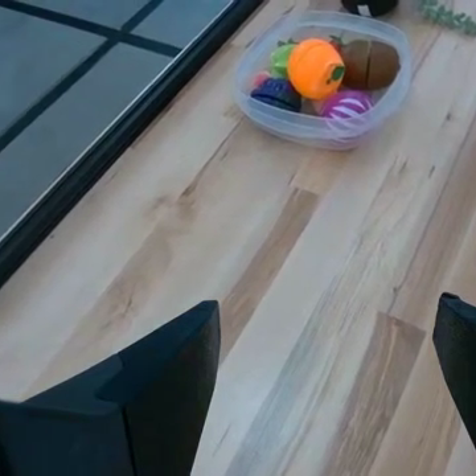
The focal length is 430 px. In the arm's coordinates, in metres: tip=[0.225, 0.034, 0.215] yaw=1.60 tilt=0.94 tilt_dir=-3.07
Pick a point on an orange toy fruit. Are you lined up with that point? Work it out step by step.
Orange toy fruit: at (316, 66)
Spot straight below the gripper: (317, 450)
Gap right in the picture ≈ 0.012 m
Gap up in the picture ≈ 0.314 m
Picture right, in the arm's axes = (cos(yaw), sin(yaw)) = (cos(1.60), sin(1.60)) = (-0.029, 1.000)
Picture up, in the arm's axes = (-sin(yaw), cos(yaw)) = (-1.000, -0.029)
Move = gap right × picture right + gap up × picture up = 0.012 × (-0.029, 1.000) + 0.314 × (-1.000, -0.029) = (-0.314, 0.003) m
New position = tip + move = (0.225, 0.034) + (-0.314, 0.003) = (-0.089, 0.037) m
Length of the move = √((-0.314)² + 0.003²) = 0.314 m
Lined up (within 0.02 m)? 0.314 ≥ 0.02, so no
